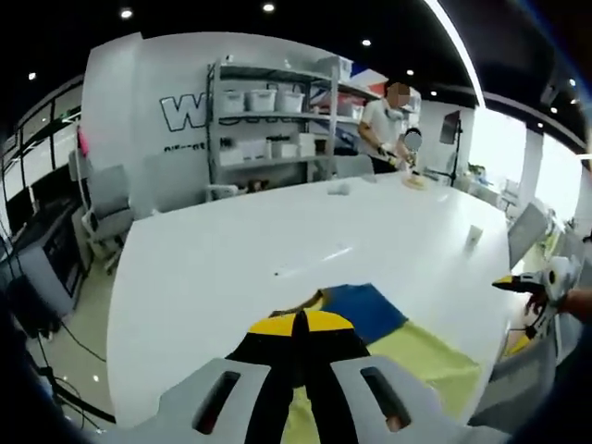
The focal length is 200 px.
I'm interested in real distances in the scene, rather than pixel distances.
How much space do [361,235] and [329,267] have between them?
0.220 m

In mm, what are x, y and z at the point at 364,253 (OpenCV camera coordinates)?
(200, 98, 575)

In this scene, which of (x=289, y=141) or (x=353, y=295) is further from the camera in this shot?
(x=289, y=141)

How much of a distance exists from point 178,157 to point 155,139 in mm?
1140

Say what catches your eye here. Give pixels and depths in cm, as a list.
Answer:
- person [384, 116]: 147.6 cm

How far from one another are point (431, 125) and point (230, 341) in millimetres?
5772

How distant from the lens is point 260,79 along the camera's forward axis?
211.1cm

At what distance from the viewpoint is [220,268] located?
1.605 ft

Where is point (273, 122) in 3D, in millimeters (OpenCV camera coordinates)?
(-383, -1441, 2579)

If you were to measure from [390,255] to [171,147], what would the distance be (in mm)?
2491

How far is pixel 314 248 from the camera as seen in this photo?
596mm

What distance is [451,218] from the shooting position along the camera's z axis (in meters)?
0.829

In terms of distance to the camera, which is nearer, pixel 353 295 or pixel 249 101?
pixel 353 295

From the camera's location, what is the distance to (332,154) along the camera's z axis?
8.404 feet

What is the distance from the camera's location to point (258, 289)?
1.429 feet

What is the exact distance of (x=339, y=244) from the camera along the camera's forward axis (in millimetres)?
616

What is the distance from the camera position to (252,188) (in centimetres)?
241.9

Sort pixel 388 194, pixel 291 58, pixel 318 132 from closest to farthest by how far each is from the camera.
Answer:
pixel 388 194 < pixel 291 58 < pixel 318 132
